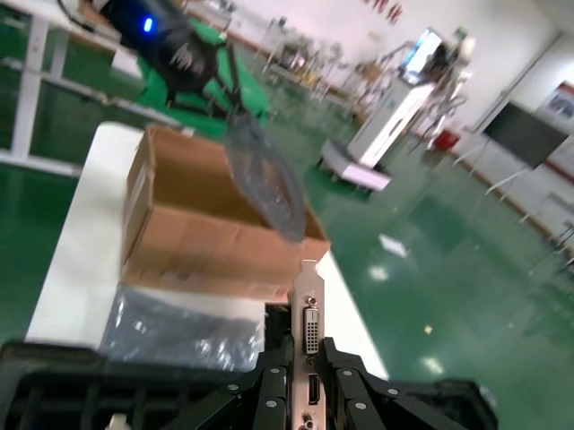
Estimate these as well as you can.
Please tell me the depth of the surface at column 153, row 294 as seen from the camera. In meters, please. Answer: It's about 0.559 meters away.
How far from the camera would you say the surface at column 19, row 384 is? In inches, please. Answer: Close to 10.7 inches.
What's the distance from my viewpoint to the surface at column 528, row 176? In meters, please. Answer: About 6.321 meters from the camera.
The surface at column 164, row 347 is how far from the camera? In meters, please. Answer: I'd estimate 0.489 meters.
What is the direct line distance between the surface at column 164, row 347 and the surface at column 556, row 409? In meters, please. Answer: Roughly 2.967 meters.
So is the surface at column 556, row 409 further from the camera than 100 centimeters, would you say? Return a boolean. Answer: True
